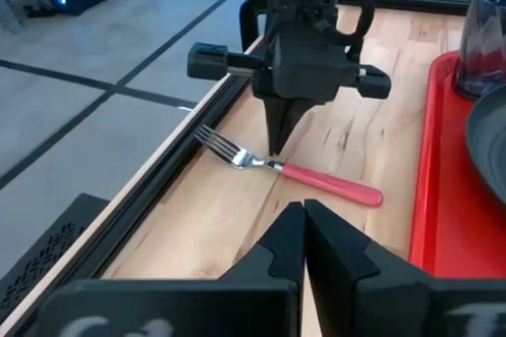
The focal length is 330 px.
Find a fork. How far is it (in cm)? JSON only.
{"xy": [292, 170], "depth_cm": 32.4}
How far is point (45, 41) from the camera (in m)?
2.48
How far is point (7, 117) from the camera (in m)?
1.84
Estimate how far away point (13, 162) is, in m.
1.57
